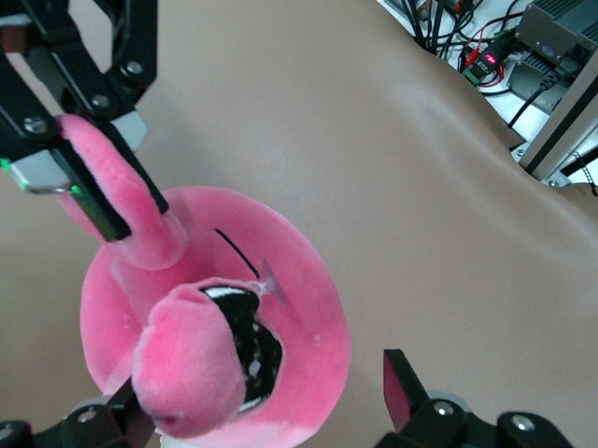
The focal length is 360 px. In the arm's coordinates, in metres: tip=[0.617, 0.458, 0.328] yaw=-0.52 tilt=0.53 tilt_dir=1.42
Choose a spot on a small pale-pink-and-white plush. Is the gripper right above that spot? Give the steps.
Small pale-pink-and-white plush: pixel (152, 329)
Going straight down, the gripper lands at: (277, 356)
Offset right in the image: about -0.032 m
Offset up in the image: about 0.009 m
Image right, in the arm's axes = (cos(yaw), sin(yaw)) = (cos(-0.52), sin(-0.52)) = (0.868, -0.497)
Image up, in the arm's axes = (-sin(yaw), cos(yaw)) = (0.497, 0.868)
Move = offset right * image right + offset up * image up = -0.032 * (0.868, -0.497) + 0.009 * (0.497, 0.868) = (-0.023, 0.024) m
Target = tip + move = (0.617, 0.458) + (-0.023, 0.024) = (0.594, 0.482) m
Length of the move = sqrt((-0.023)^2 + 0.024^2) = 0.033 m
Lined up (within 0.02 m)? 0.033 >= 0.02, so no
